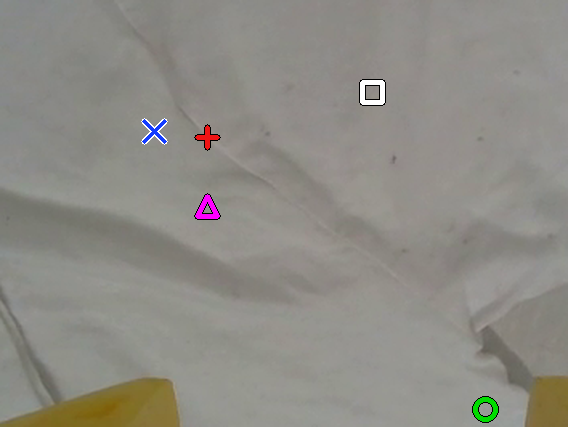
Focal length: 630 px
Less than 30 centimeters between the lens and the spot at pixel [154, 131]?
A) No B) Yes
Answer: B)
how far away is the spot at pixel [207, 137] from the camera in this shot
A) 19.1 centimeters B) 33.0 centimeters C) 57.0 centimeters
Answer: A)
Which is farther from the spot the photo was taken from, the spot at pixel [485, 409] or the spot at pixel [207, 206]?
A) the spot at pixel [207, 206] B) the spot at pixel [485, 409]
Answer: B)
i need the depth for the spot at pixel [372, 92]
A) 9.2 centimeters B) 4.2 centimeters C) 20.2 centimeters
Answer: C)
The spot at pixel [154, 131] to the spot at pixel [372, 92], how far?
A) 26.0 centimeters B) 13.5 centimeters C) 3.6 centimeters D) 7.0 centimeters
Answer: D)
